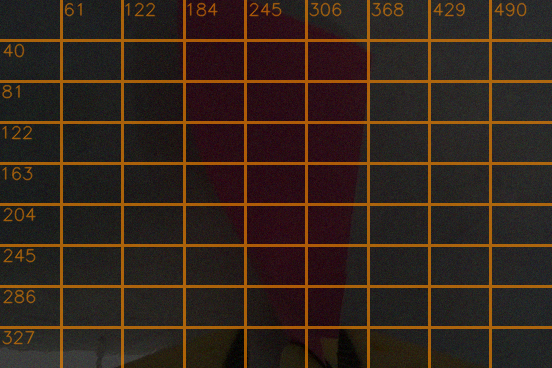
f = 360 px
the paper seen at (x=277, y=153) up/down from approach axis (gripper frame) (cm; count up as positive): 3.6
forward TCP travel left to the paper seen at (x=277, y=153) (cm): 4.8
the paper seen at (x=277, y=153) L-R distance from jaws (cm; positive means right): -0.5
